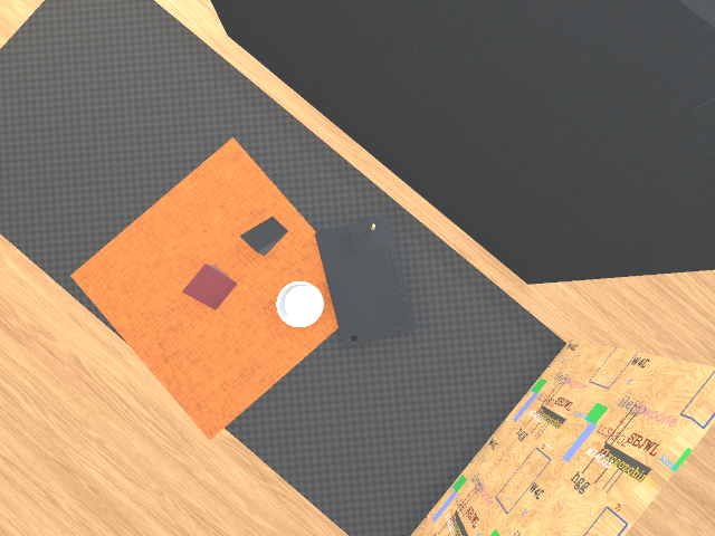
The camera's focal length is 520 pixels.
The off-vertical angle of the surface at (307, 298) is 90°.
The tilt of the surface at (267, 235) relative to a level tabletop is 51°.
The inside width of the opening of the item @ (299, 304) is 6.9 cm.
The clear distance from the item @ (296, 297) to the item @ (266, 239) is 7.3 cm.
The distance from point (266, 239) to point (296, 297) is 11.8 cm.
